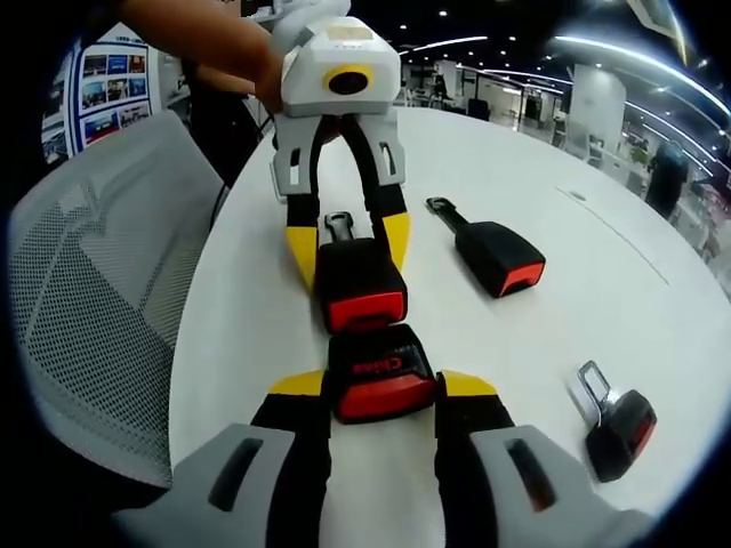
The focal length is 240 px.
Query: Determine whether the spot at pixel [241, 232] or the spot at pixel [252, 311] is closer to the camera.
Result: the spot at pixel [252, 311]
Query: Determine whether the spot at pixel [462, 175] or the spot at pixel [536, 98] is closer to the camera.
Result: the spot at pixel [462, 175]
Query: Determine whether the spot at pixel [199, 373] or the spot at pixel [400, 453] is closer to the camera.
Result: the spot at pixel [400, 453]
